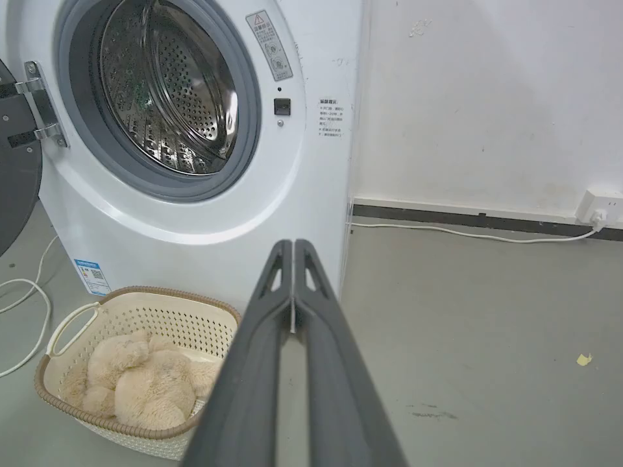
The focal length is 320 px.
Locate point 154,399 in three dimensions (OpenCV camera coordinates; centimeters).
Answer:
(-24.5, 25.9, 47.7)

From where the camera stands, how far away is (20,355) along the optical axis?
0.639 meters

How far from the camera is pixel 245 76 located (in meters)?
0.414

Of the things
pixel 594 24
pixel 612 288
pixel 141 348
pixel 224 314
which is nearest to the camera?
pixel 141 348

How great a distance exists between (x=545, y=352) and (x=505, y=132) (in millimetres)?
557

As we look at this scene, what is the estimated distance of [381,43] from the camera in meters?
0.822

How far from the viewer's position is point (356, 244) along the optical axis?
3.288ft

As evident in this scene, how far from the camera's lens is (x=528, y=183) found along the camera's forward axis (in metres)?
0.956

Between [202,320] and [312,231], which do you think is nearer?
[312,231]

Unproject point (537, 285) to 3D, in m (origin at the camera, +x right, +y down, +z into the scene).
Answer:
(0.572, 0.131, 0.850)

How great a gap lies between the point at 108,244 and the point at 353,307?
0.566 meters

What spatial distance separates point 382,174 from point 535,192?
0.436 metres

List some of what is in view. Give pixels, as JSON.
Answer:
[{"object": "cream basket", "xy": [85, 324]}]

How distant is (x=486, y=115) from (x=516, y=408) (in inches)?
27.38

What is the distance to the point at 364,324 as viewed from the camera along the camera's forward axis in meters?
0.745

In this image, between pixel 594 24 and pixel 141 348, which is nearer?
pixel 141 348

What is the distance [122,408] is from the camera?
0.474m

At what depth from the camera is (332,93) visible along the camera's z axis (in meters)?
0.391
